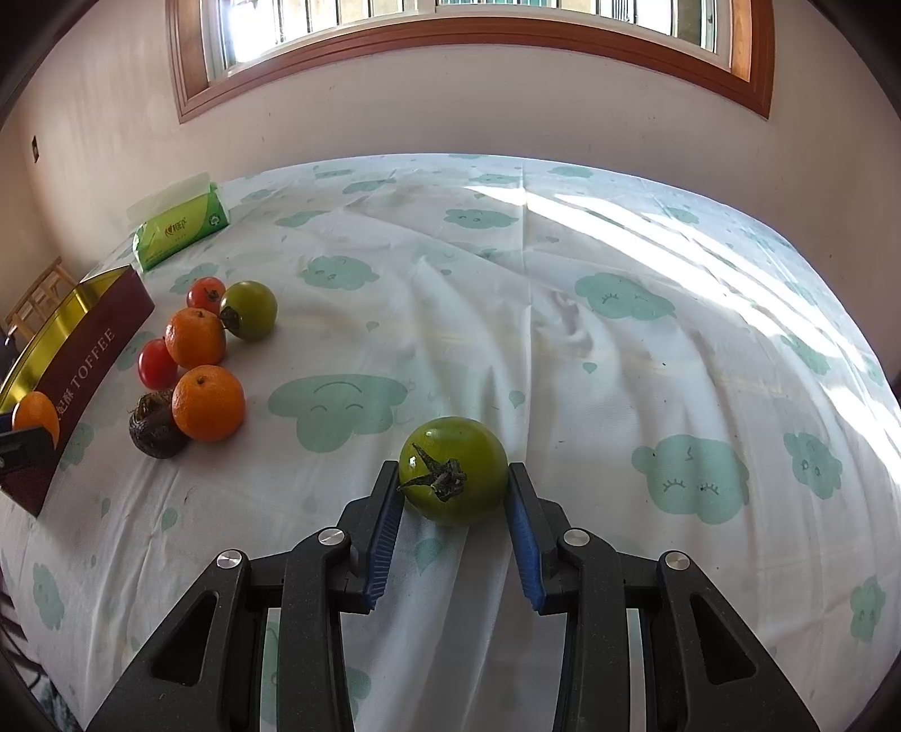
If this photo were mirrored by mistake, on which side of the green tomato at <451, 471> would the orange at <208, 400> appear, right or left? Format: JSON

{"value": "right"}

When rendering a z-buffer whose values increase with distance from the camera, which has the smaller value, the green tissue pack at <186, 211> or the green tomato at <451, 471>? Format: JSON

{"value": "the green tomato"}

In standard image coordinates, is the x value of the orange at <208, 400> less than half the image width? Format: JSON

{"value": "yes"}

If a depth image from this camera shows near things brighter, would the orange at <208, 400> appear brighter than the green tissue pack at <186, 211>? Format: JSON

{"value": "yes"}

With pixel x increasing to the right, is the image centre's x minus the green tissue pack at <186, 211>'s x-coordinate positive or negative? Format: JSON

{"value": "positive"}

